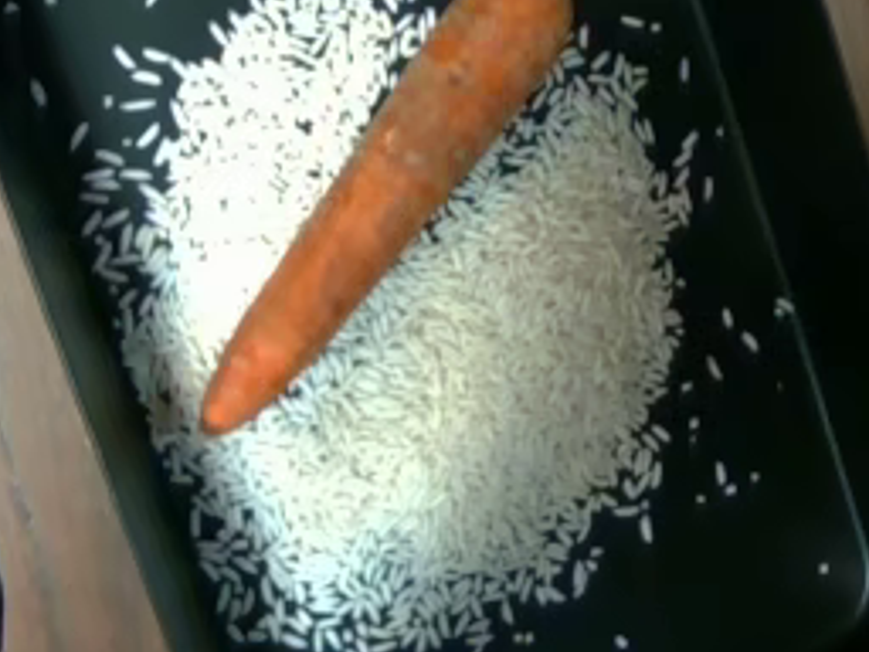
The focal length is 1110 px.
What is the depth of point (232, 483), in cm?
25.3
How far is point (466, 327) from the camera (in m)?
0.272
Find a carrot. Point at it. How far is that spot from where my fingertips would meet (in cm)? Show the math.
Where the fingertips would meet: at (499, 555), depth ≈ 9.5 cm
Carrot: at (476, 73), depth ≈ 24.9 cm
Forward = object depth - fingertip depth = 24.9 - 9.5 = 15.4 cm
Right of the fingertips ≈ -0.7 cm
Down from the fingertips ≈ -5.4 cm
Straight-line distance = √(forward² + right² + down²) = √(15.4² + (-0.7)² + (-5.4)²) = 16.3 cm
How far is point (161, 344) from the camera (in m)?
0.249
